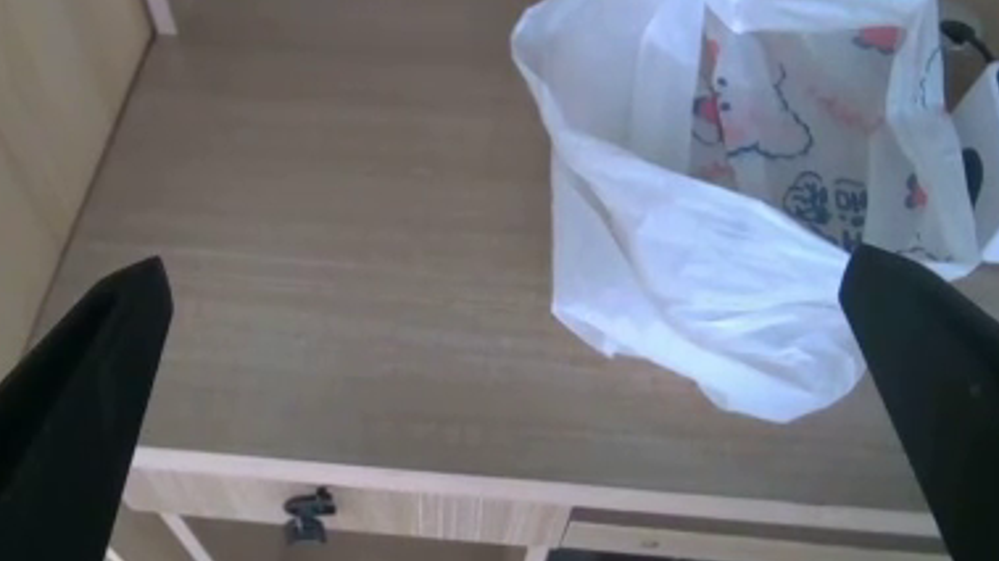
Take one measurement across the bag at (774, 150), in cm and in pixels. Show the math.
Actual size ≈ 23.5 cm
Endpoints: (554, 188), (950, 121)
Size in pixels = √((950 − 554)² + (188 − 121)²) = 402 px
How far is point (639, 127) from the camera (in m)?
0.55
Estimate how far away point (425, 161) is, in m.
0.56
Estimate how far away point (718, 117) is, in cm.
57.2
